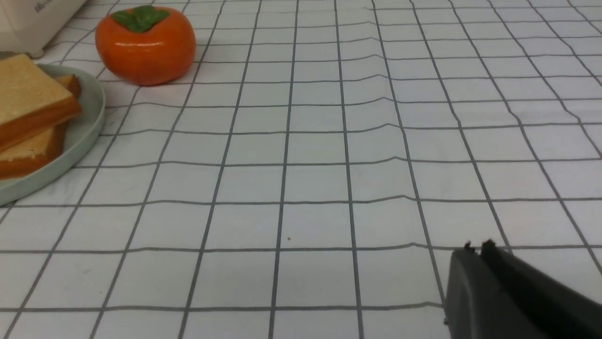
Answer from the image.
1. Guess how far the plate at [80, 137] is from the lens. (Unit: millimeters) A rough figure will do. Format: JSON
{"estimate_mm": 358}
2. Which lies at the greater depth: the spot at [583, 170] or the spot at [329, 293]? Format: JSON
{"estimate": "spot at [583, 170]"}
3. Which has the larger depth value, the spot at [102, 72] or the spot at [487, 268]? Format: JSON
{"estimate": "spot at [102, 72]"}
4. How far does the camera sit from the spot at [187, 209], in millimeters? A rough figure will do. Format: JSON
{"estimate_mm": 304}
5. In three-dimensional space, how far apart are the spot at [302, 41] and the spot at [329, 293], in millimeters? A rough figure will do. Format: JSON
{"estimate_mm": 317}
